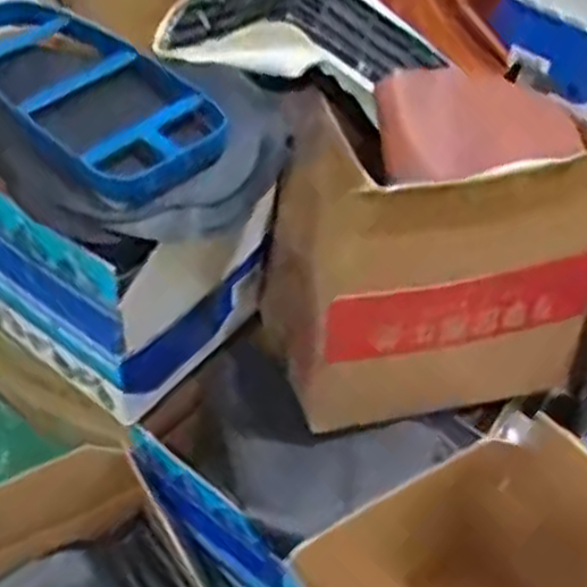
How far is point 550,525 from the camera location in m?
1.102

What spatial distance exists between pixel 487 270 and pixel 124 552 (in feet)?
2.351

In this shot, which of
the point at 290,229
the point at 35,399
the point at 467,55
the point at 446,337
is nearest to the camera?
the point at 446,337

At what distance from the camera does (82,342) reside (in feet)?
3.754

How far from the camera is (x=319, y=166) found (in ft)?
3.873

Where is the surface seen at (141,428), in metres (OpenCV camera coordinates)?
(-0.227, 0.202, 1.240)

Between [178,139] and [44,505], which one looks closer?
[178,139]

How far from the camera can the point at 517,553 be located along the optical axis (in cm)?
113.3

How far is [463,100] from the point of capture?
111.6cm

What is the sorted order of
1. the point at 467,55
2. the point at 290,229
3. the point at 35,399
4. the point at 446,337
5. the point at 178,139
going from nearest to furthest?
the point at 178,139 < the point at 446,337 < the point at 290,229 < the point at 35,399 < the point at 467,55

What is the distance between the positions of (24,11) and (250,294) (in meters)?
0.516

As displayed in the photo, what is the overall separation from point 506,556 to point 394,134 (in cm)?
60.2

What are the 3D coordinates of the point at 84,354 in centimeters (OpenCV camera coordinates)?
(-29.0, 8.6, 116.1)

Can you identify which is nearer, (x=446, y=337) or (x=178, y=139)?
(x=178, y=139)

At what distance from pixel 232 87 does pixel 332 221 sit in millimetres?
230

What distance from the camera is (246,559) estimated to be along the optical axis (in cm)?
123.0

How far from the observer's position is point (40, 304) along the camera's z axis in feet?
3.807

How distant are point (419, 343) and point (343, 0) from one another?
0.494 m

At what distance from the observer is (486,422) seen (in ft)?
4.107

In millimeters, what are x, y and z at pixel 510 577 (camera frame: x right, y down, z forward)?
(302, 396, 1140)

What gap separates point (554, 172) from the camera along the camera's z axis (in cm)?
105.5

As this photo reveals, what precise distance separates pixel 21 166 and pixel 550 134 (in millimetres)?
682

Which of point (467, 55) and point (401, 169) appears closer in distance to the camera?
point (401, 169)
